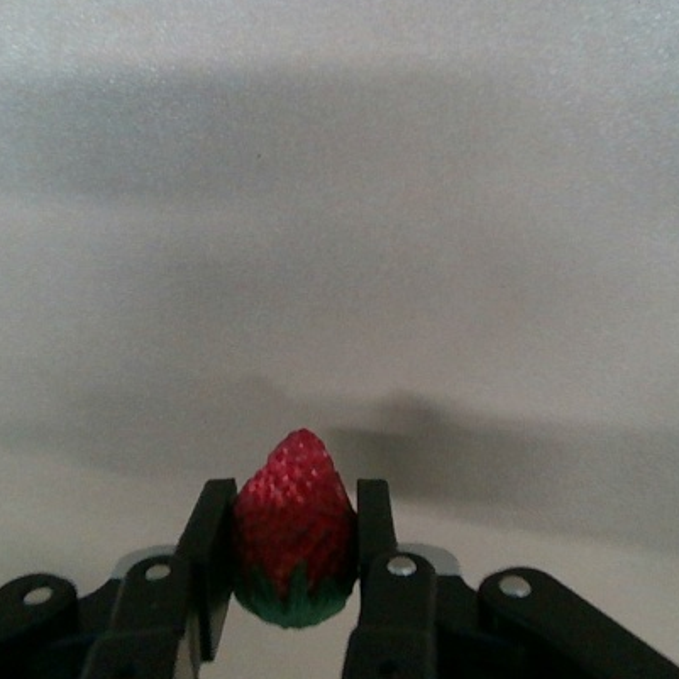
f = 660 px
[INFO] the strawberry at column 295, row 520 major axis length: 1.6 inches.
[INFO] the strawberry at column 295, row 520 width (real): 1.0 inches.
